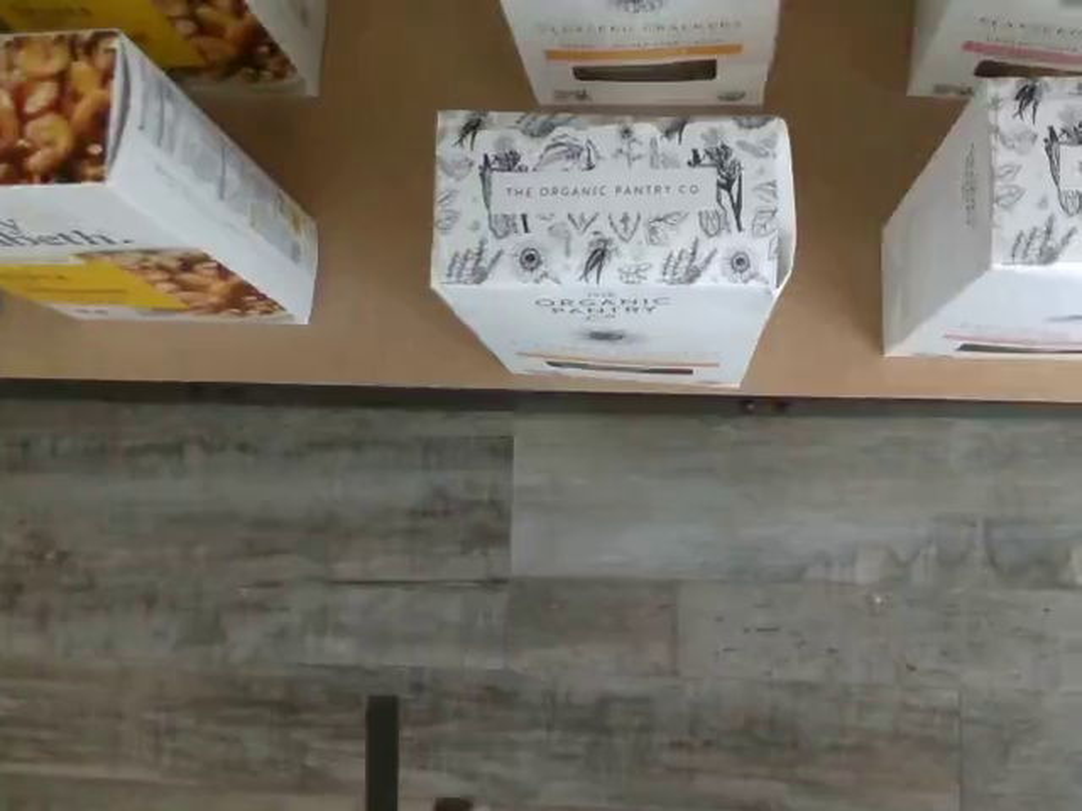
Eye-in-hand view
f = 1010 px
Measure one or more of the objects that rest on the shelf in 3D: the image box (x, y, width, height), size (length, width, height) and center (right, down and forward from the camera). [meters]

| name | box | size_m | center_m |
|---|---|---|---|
| white patterned cracker box | [433, 112, 363, 273] | [0.121, 0.065, 0.194] | [0.034, -0.054, 0.434] |

